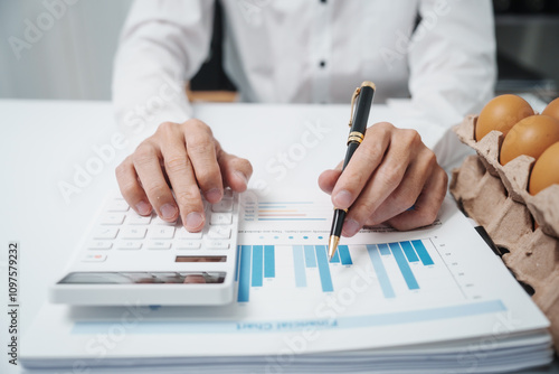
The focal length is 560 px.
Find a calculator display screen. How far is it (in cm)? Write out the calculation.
Pixel: (142, 278)
Edge pixels: (58, 282), (224, 277)
Apparent span = sqrt((224 - 58)^2 + (282 - 277)^2) = 166 px
Real span: about 9.7 cm
Depth = focal length * real span / apparent span = 560 * 9.7 / 166 = 32.7 cm
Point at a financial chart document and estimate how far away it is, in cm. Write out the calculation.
Pixel: (314, 293)
Edge pixels: (32, 329), (511, 276)
Apparent span = sqrt((511 - 32)^2 + (329 - 276)^2) = 482 px
Real span: about 28.0 cm
Depth = focal length * real span / apparent span = 560 * 28.0 / 482 = 32.5 cm
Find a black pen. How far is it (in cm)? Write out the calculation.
Pixel: (352, 147)
Edge pixels: (330, 259), (366, 82)
Apparent span = sqrt((366 - 330)^2 + (259 - 82)^2) = 181 px
Real span: about 13.2 cm
Depth = focal length * real span / apparent span = 560 * 13.2 / 181 = 40.8 cm
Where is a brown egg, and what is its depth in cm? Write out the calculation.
Pixel: (502, 114)
Edge pixels: (475, 129), (527, 102)
Apparent span = sqrt((527 - 475)^2 + (129 - 102)^2) = 59 px
Real span: about 4.1 cm
Depth = focal length * real span / apparent span = 560 * 4.1 / 59 = 38.9 cm
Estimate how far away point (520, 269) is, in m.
0.35
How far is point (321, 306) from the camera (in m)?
0.33
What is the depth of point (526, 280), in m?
0.34
